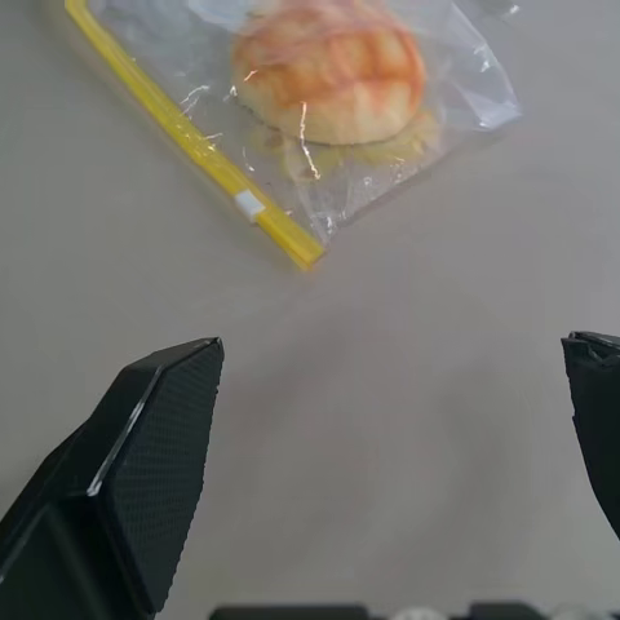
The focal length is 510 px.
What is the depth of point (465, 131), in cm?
25.4
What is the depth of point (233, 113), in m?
0.225
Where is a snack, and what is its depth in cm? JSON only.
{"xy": [330, 70], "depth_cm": 22.1}
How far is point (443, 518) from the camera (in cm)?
13.3
